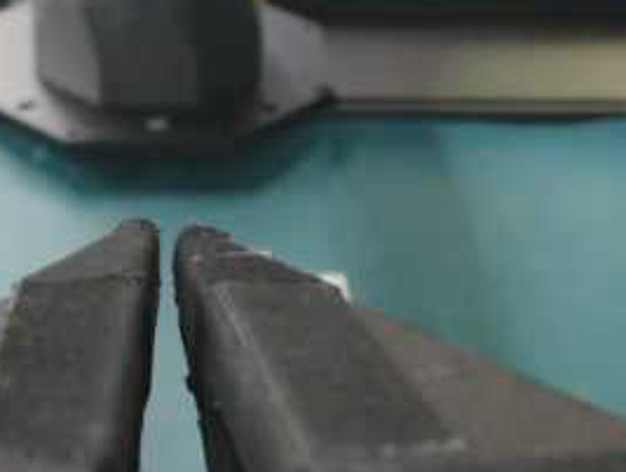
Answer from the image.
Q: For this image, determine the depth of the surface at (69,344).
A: Somewhere near 4.5 inches.
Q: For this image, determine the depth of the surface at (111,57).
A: Somewhere near 30.7 inches.
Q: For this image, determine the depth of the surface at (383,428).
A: Somewhere near 3.9 inches.
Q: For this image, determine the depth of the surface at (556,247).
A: Somewhere near 29.6 inches.
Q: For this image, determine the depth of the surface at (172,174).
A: Somewhere near 30.8 inches.
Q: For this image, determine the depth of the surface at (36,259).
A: Somewhere near 27.7 inches.
